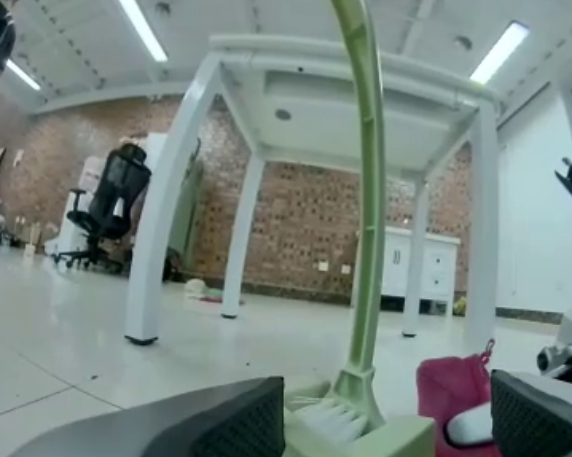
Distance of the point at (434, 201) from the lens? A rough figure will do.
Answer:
2.6 metres
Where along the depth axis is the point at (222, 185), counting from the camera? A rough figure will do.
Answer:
3.0 metres
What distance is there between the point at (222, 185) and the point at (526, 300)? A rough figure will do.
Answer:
3.7 metres
